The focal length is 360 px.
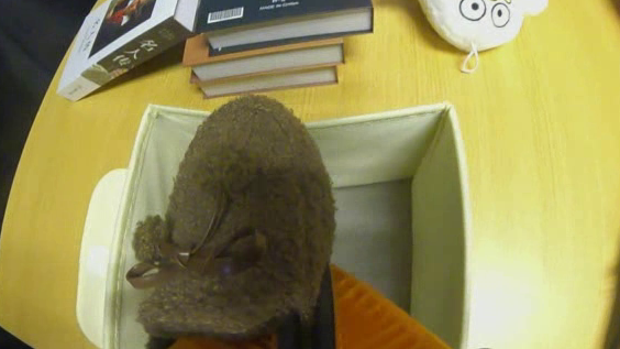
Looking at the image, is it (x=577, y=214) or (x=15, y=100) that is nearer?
(x=577, y=214)

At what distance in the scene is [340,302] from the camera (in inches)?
4.62

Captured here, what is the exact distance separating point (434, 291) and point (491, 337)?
0.148 m

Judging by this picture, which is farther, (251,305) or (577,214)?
(577,214)

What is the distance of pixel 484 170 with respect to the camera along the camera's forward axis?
0.345 metres

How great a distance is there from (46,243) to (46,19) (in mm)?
672

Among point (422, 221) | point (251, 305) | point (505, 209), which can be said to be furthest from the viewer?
point (505, 209)

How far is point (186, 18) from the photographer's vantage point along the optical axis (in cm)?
33.4

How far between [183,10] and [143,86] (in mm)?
159

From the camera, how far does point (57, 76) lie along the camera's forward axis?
0.490 meters

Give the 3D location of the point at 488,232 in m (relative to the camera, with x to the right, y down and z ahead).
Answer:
(0.176, 0.071, 0.324)

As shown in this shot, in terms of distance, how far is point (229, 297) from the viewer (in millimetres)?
109

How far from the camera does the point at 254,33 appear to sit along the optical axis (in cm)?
31.1

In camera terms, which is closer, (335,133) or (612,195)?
(335,133)

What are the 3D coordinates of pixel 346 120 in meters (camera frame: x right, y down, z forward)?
(0.022, -0.037, 0.212)

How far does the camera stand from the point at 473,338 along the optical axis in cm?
29.2

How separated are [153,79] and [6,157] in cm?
62.5

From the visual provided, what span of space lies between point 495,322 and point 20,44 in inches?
44.69

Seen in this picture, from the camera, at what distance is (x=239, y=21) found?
0.972ft

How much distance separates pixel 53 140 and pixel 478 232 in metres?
0.571

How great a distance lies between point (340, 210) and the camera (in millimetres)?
347

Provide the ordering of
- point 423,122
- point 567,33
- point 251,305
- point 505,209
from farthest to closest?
point 567,33 → point 505,209 → point 423,122 → point 251,305

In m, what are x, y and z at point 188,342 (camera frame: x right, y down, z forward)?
(-0.035, 0.058, 0.092)
